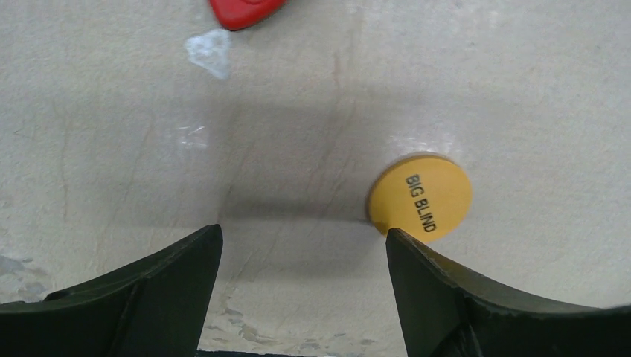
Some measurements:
So how far away from us is the point at column 370, row 216 in this picture? 15.7 cm.
The point at column 43, row 40 or the point at column 510, row 238: which one is nearer the camera? The point at column 43, row 40.
The point at column 118, row 338 or the point at column 87, row 65: which one is nearer the camera? The point at column 118, row 338.
So how far away from us is the point at column 569, row 216 in this picture? 16.3 cm.
Estimate how far the point at column 370, row 216 lies from the point at column 118, row 338 in the physical scene. 11.2 cm.
Work out how far the point at column 145, row 301 is from the camera's viewpoint. 8.2 cm.
